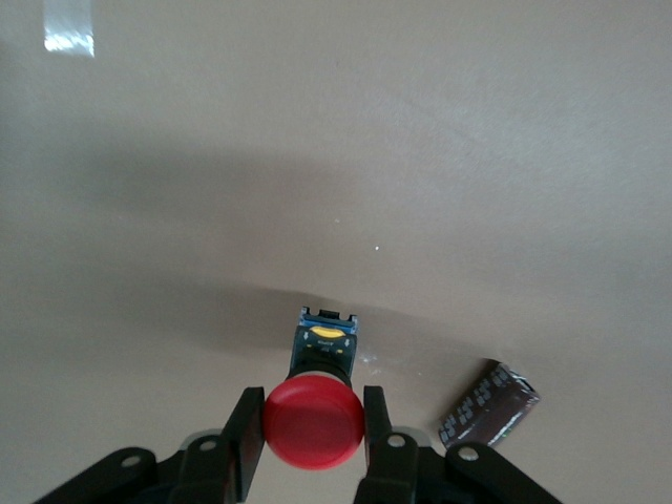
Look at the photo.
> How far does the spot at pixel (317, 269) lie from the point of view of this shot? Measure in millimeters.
240 millimeters
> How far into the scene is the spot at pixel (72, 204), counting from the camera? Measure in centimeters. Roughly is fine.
23 centimeters
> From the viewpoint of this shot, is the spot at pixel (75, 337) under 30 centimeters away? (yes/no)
yes
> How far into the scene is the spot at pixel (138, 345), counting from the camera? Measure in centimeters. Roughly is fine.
25 centimeters
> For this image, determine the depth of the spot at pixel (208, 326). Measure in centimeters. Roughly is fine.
25 centimeters
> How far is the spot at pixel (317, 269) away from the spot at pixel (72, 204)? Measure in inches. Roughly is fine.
6 inches
